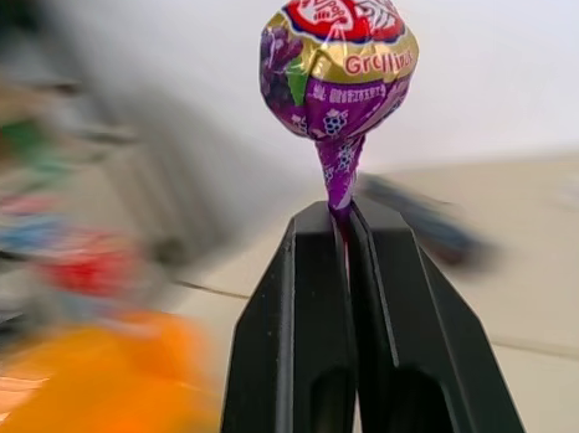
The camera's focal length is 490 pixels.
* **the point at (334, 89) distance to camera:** 0.078 meters
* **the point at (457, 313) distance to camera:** 0.064 meters
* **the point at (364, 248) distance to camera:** 0.077 meters
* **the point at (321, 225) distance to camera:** 0.085 meters
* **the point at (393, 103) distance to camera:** 0.082 meters
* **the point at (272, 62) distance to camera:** 0.084 meters
